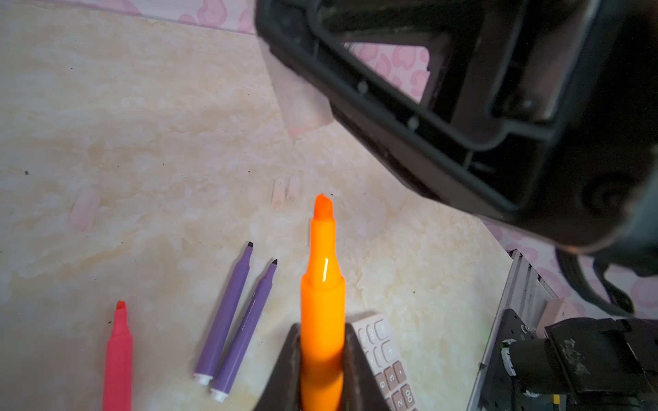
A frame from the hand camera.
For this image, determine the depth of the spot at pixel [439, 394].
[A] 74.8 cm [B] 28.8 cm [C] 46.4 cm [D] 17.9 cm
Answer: [B] 28.8 cm
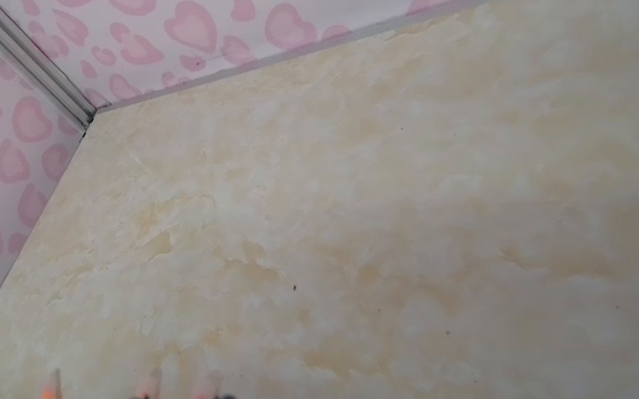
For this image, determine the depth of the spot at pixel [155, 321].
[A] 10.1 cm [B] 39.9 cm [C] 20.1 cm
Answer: [B] 39.9 cm
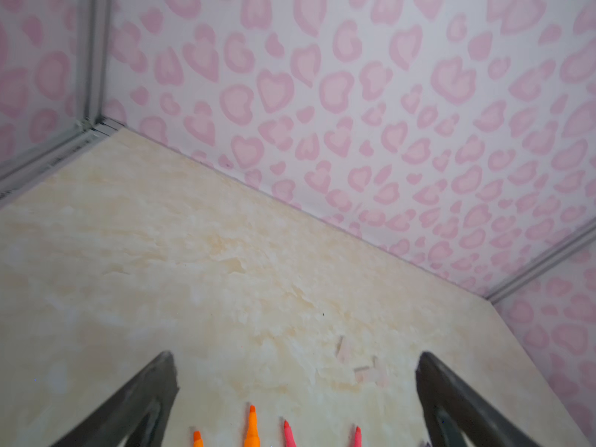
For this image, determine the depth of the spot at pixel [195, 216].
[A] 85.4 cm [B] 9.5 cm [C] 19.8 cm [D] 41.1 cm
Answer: [D] 41.1 cm
